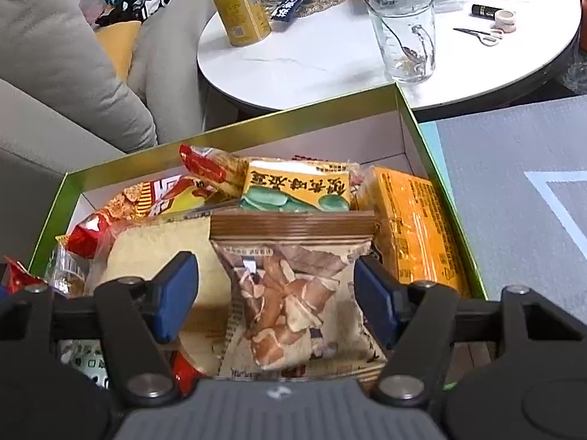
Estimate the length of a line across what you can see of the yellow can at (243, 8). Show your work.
True size ≈ 7.7 cm
Opposite edges: (220, 17), (261, 3)
Size in pixels = √((261 - 220)² + (17 - 3)²) = 43 px
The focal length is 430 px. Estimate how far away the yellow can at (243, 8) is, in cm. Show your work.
Distance = focal length · true size / size in pixels = 430 · 7.7 / 43 = 77.0 cm
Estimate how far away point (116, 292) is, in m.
0.089
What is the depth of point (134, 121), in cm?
57.0
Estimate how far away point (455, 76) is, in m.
0.523
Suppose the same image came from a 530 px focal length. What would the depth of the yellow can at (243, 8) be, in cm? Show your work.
Distance = focal length · true size / size in pixels = 530 · 7.7 / 43 = 94.9 cm
